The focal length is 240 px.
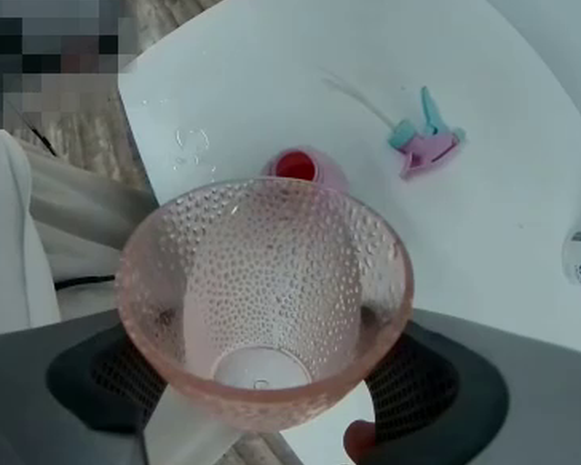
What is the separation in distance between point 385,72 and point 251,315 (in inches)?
12.37

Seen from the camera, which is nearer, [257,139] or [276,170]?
[276,170]

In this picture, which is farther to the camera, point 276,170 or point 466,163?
point 466,163

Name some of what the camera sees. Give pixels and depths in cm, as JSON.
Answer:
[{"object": "small round pink container", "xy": [296, 168], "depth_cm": 12.5}]

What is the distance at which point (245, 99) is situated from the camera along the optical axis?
27.9cm

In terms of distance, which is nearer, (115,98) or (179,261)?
(179,261)

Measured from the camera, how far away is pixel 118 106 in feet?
3.864

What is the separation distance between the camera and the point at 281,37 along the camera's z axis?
272mm

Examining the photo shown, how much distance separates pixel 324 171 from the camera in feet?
0.420

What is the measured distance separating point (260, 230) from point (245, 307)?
0.036 metres

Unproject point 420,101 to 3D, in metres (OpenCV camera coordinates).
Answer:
(0.164, -0.154, 0.253)

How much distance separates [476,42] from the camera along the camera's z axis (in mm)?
239

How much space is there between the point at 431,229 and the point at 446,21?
0.307m

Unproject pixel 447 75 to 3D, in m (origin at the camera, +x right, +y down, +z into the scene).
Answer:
(0.212, -0.194, 0.247)

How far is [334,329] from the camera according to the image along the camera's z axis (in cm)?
9.8

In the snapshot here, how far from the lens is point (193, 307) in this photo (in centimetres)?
9.5

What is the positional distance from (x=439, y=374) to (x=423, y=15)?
1.405ft

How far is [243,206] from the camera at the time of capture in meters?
0.092
